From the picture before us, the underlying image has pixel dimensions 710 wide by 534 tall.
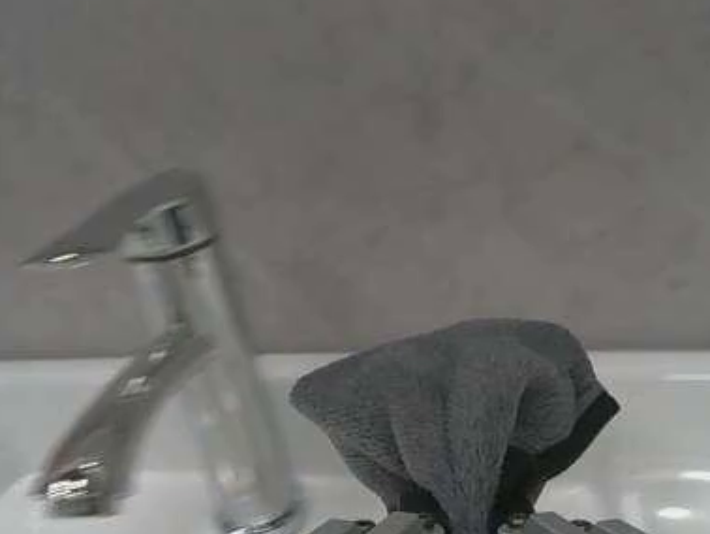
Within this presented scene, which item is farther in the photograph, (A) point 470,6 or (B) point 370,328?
(B) point 370,328

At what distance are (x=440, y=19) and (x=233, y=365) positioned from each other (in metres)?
0.179

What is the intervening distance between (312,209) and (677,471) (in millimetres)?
226

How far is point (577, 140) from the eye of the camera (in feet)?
1.100

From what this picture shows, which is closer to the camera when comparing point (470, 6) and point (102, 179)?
point (470, 6)

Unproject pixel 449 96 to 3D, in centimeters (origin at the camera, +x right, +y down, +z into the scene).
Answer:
(4.4, -7.8, 34.4)

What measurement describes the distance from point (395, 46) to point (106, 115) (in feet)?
0.518

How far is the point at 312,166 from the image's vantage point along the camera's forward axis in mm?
376

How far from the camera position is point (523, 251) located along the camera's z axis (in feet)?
1.194

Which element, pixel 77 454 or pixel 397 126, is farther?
pixel 397 126

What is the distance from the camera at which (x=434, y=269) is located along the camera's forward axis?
38.2cm

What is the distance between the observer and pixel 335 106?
0.361 m

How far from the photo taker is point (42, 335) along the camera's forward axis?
46.6 cm

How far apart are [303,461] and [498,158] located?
0.627 feet

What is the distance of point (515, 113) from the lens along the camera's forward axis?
33.8 centimetres

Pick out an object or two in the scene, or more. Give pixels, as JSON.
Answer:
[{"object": "towel", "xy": [453, 408]}]

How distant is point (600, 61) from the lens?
0.320 metres

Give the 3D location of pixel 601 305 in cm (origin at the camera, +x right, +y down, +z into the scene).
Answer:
(12.6, 1.9, 36.4)
